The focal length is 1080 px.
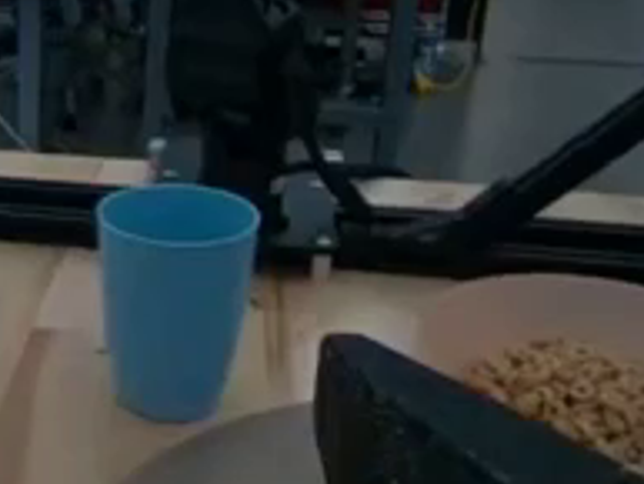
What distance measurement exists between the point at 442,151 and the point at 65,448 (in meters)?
2.80

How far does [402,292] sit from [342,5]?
2938 mm

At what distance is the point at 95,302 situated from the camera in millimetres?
655

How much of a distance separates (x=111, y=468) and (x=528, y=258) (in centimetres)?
35.3

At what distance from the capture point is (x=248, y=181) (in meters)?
0.72

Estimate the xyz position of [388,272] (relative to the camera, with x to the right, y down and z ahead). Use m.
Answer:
(0.039, 0.019, 0.740)

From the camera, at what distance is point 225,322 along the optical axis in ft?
1.73

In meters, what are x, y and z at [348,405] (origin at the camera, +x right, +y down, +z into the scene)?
(0.002, 0.015, 0.102)

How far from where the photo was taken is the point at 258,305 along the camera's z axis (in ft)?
2.22

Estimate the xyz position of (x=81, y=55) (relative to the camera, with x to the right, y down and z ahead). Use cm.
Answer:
(-72.0, -56.5, 319.3)

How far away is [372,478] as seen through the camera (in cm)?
9.7

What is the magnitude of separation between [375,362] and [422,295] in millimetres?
615

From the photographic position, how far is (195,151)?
2.458 ft

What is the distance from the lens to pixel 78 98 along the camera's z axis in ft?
10.67

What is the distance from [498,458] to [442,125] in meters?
3.43

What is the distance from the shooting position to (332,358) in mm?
106

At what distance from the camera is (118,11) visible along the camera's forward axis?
303.2cm
